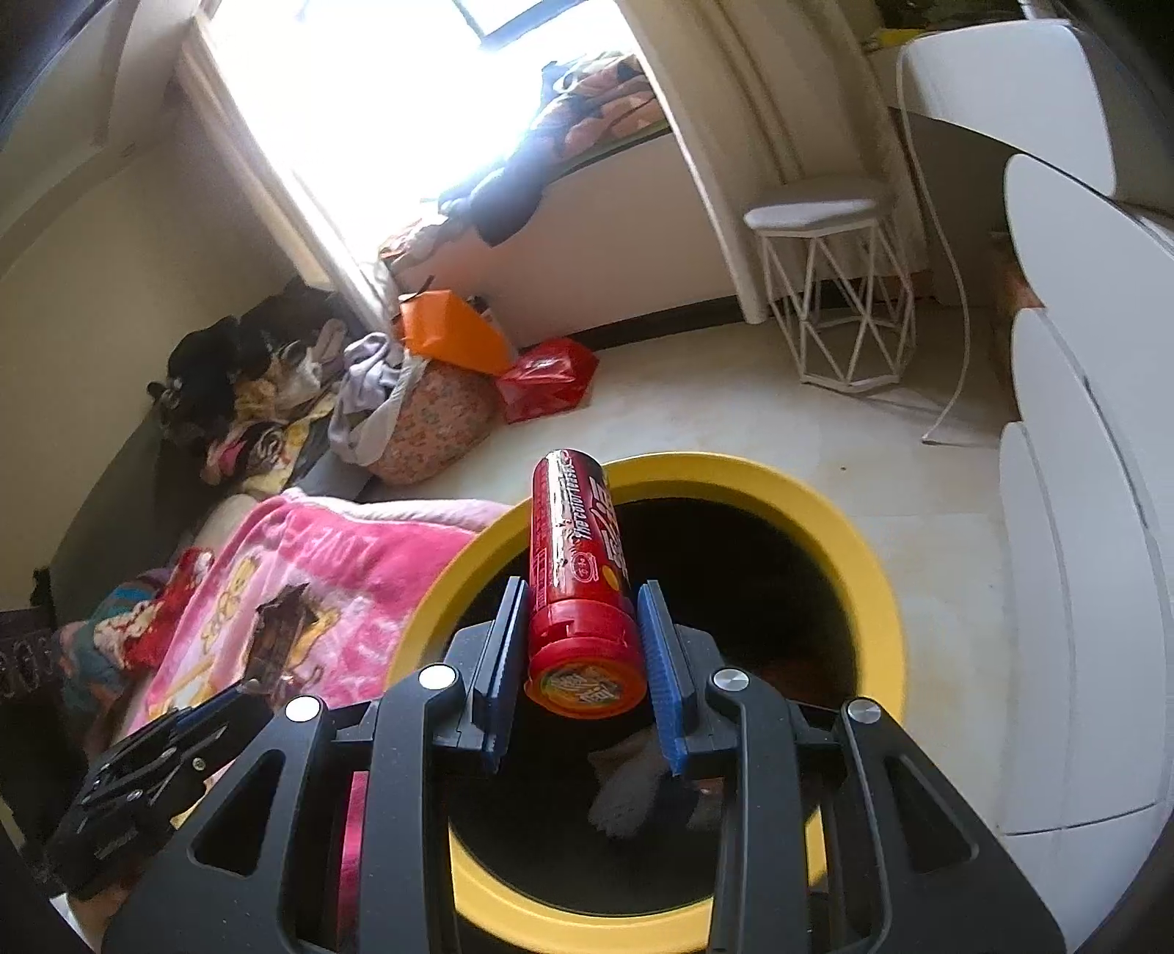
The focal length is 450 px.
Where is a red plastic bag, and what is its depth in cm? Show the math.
Location: (552, 376)
Opposite edges: (499, 390), (597, 364)
Span in pixels = √((597 − 499)² + (390 − 364)²) = 101 px
True span ≈ 36.3 cm
Depth = focal length × true span ÷ span in pixels = 450 × 36.3 ÷ 101 = 161.7 cm
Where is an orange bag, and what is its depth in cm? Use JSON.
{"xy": [442, 326], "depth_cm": 143.8}
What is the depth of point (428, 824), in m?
0.046
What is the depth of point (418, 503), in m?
0.452
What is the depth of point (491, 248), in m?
1.443
